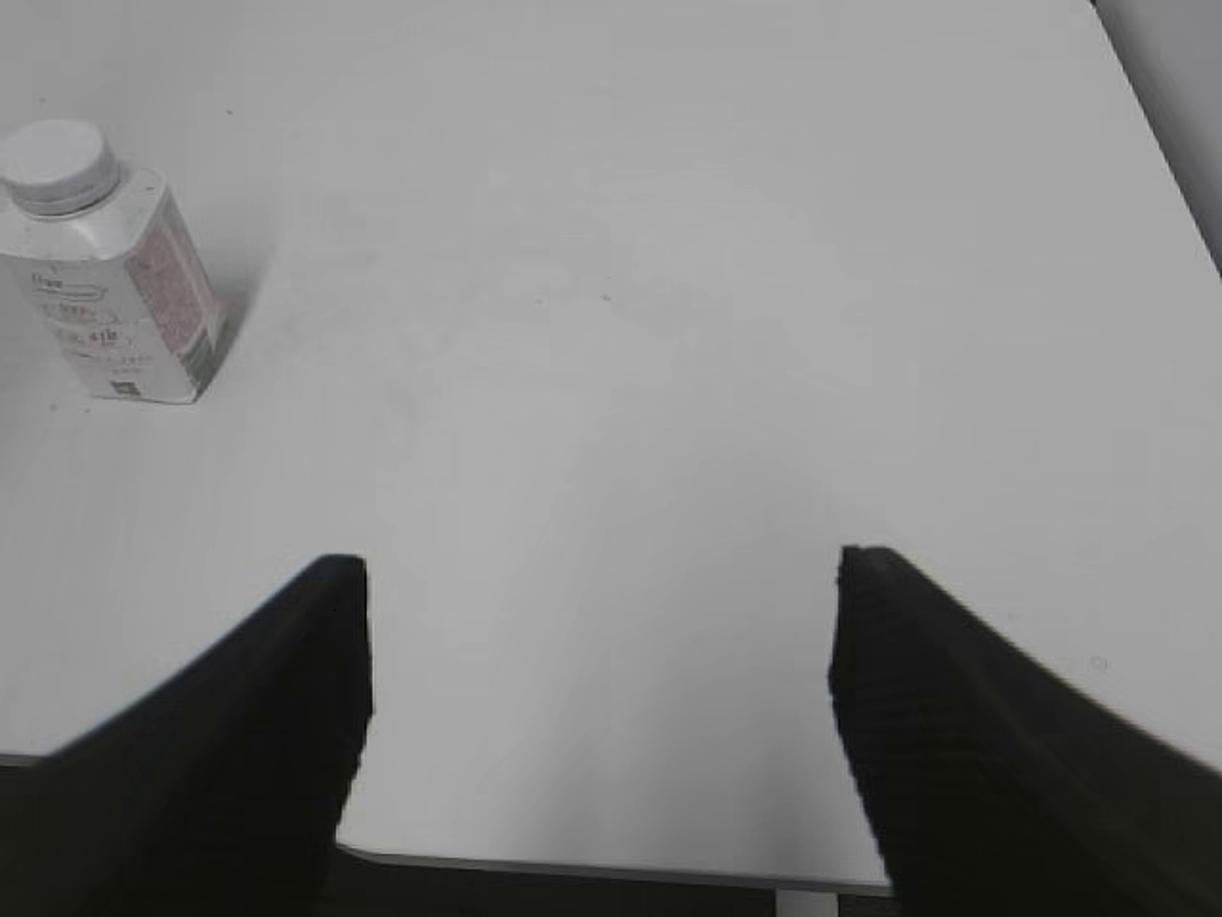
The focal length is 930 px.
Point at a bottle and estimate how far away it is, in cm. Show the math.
Location: (96, 243)
Endpoints: (40, 123), (163, 401)
Span in pixels = √((163 - 40)² + (401 - 123)²) = 304 px
True span ≈ 12.6 cm
Distance from the camera = focal length · true span / span in pixels = 930 · 12.6 / 304 = 38.5 cm
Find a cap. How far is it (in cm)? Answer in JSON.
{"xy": [58, 163], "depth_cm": 35.2}
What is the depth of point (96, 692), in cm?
35.4
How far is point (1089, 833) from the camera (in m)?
0.06
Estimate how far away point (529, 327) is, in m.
0.47
